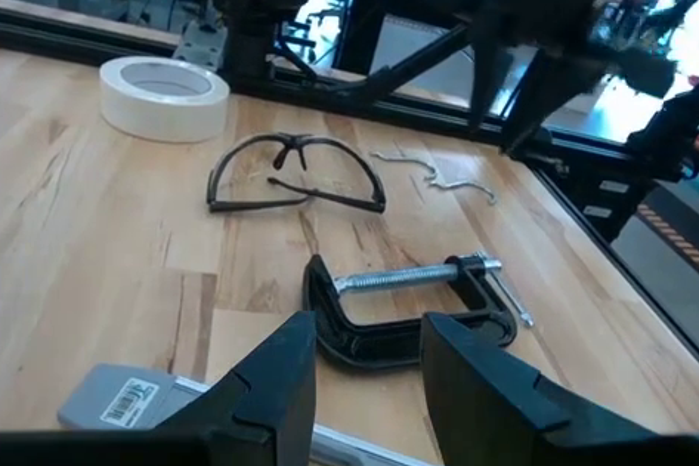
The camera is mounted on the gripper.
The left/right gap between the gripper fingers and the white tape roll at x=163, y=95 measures 162 millimetres left.
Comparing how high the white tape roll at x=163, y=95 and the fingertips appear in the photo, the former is higher.
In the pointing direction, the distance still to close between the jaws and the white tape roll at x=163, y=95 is 340 millimetres.
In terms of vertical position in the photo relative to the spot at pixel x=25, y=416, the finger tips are further up.
